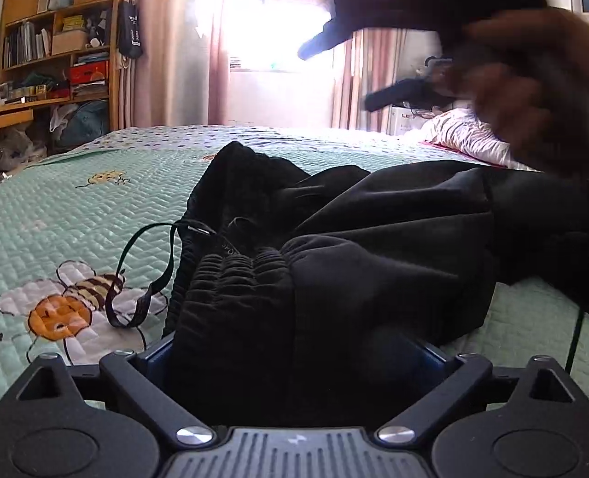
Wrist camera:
**Question:** Determine whether the green quilt seen at (38, 221) is located at a distance greater than 0.7 m from the camera. Yes or no?
**Answer:** no

**Question:** Could you estimate how far the spot at (263, 137) is from the camera, in meters? Leave out the unit.
**Answer:** 1.29

**Question:** Which object lies further away from the lens, the spot at (215, 72) or the spot at (101, 200)?
**Answer:** spot at (215, 72)

**Question:** What's the range from the camera to the spot at (36, 263), in meters? Leave out the unit.
**Answer:** 0.29

**Question:** Estimate how far from the lens the spot at (147, 56) is. (Unit: meters) Leave out the unit.
**Answer:** 2.02

**Question:** Which is farther out, the spot at (233, 134) or the spot at (156, 88)?
**Answer:** spot at (156, 88)

**Question:** Not the pixel distance, the real one: how far is the spot at (156, 88) from the green quilt seen at (38, 221), in meters? Leave out the unit.
**Answer:** 2.10

**Question:** How far do you reckon the spot at (215, 72) is from the spot at (147, 56), in meters? Leave out the unit.
**Answer:** 0.52

